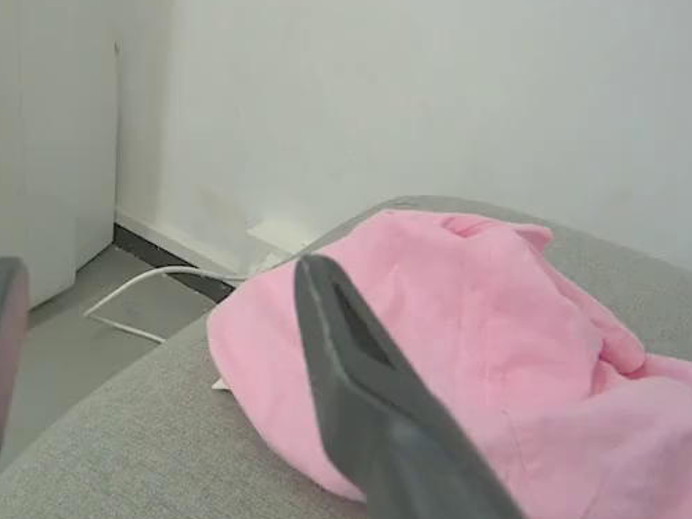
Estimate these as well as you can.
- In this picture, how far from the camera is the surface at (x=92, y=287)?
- 100.9 centimetres.
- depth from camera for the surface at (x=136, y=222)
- 108.4 centimetres.
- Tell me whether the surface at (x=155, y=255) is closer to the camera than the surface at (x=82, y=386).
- Nope.
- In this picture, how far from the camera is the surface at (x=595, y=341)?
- 32.7 centimetres.
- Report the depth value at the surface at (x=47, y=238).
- 87.0 centimetres.
